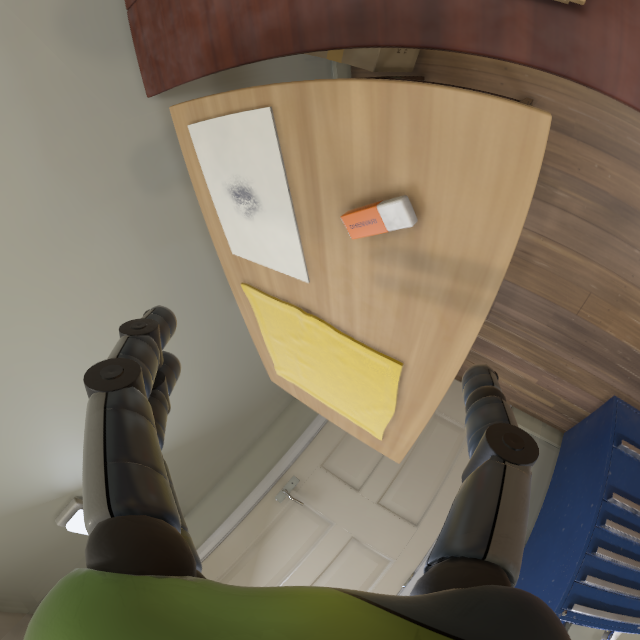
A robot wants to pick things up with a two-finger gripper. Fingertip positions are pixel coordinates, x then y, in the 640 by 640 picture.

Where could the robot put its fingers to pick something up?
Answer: [[367, 190], [390, 240]]

